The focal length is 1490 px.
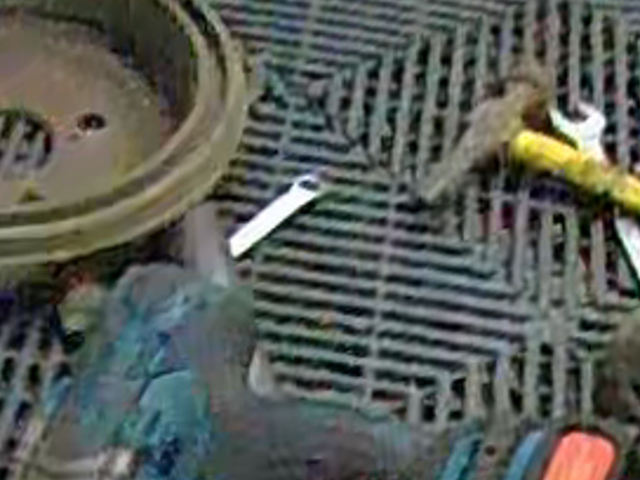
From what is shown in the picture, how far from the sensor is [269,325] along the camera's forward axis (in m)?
0.69

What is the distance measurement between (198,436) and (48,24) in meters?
0.31

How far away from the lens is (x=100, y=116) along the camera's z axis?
795 mm

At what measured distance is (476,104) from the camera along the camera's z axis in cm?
82.1

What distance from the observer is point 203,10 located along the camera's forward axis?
84.0cm

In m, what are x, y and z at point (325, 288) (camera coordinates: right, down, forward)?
(0.002, 0.023, 0.720)

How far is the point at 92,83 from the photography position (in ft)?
2.66

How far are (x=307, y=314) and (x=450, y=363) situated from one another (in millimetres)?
70

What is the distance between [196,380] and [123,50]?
28.6 centimetres

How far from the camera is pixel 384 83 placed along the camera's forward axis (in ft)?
2.74

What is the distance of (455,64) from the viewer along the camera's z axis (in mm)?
855

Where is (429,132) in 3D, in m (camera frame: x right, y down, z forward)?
(0.057, -0.056, 0.810)

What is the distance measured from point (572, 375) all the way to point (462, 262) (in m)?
0.09

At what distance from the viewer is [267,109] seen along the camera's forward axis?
2.628 feet

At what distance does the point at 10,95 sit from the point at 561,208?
0.976 ft

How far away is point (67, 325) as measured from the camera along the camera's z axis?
0.67 m

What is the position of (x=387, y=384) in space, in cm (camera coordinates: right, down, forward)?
(3.0, 6.6, 68.4)
